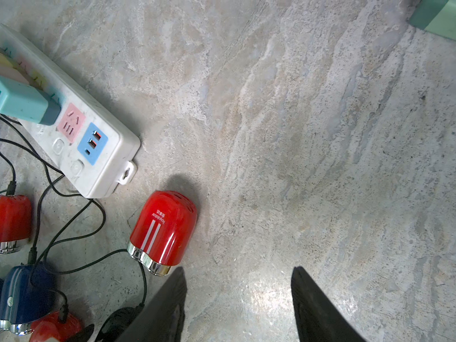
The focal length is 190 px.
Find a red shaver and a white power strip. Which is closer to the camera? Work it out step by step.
Red shaver: pixel (166, 221), depth ≈ 17.6 cm
White power strip: pixel (91, 145), depth ≈ 21.0 cm
Depths: 17.6 < 21.0
Closer to the camera: red shaver
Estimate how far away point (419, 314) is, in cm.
14.6
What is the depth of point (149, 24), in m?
0.241
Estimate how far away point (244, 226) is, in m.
0.187
